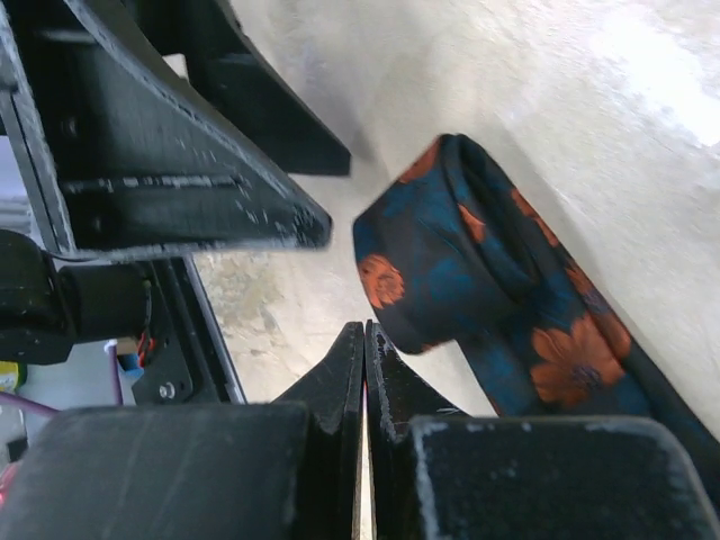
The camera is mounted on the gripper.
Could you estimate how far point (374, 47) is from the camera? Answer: 9.1 inches
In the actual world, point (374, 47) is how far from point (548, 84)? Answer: 3.9 inches
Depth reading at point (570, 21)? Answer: 6.7 inches
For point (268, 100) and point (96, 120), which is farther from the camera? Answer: point (268, 100)
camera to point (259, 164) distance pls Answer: 5.4 inches
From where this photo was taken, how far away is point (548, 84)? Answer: 7.0 inches
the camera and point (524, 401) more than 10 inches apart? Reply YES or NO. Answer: NO
